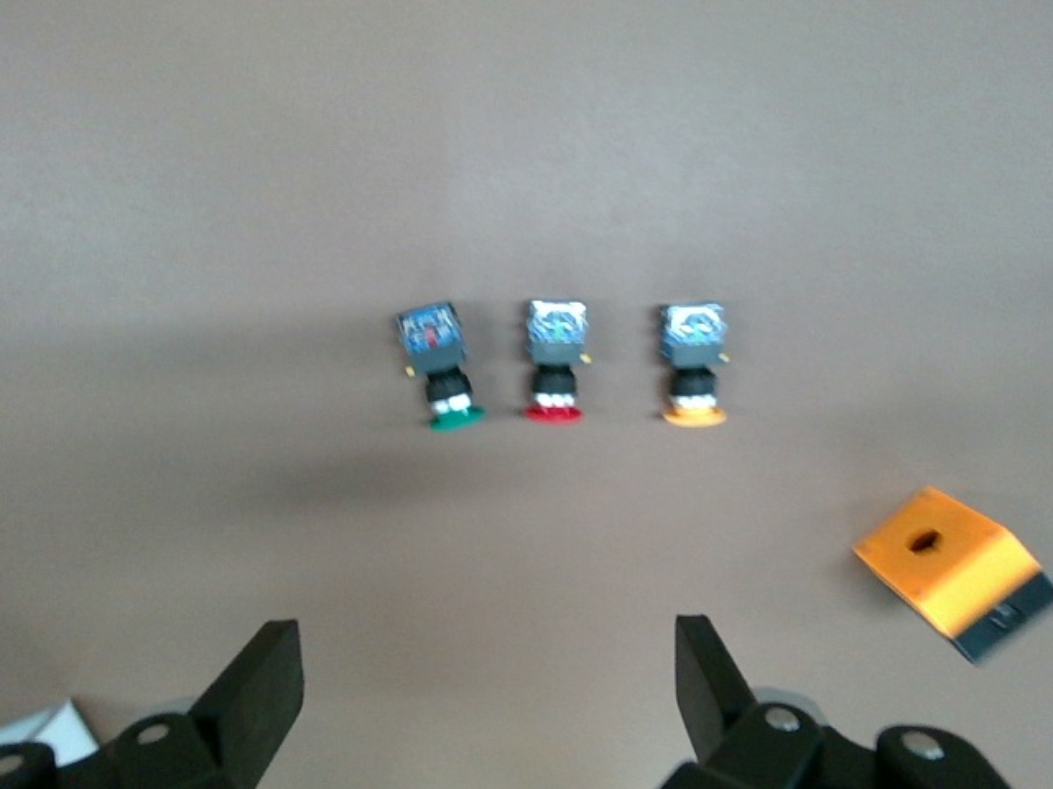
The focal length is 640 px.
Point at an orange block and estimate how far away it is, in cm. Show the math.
Position in the image: (951, 572)
Endpoints: (915, 612), (1001, 526)
Size in pixels = sqrt((1001 - 915)^2 + (612 - 526)^2) = 122 px
True size: about 7.4 cm
Distance from the camera = focal length * true size / size in pixels = 640 * 7.4 / 122 = 38.8 cm
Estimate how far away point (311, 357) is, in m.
0.416
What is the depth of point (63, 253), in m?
0.395
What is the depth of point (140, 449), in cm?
42.5
